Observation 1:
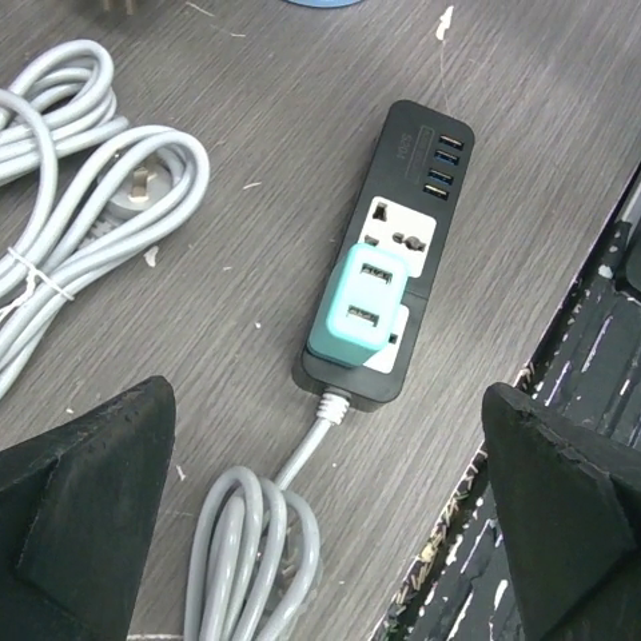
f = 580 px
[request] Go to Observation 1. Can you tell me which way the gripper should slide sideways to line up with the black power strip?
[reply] right
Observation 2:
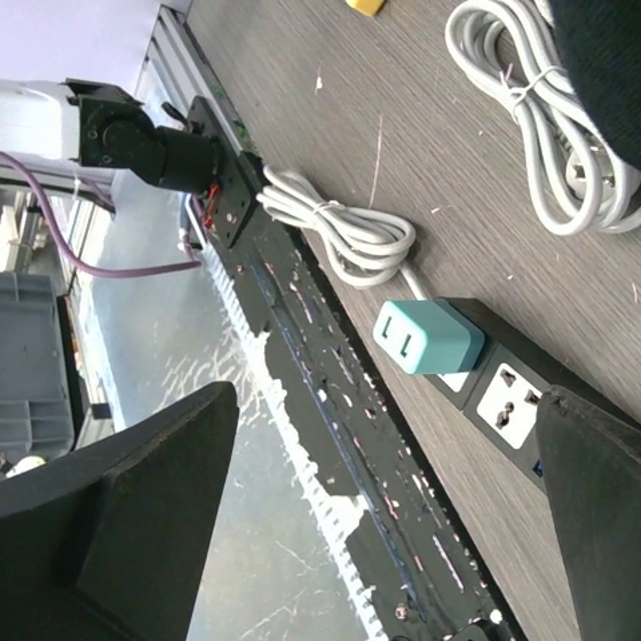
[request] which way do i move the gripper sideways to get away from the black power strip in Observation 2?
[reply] left
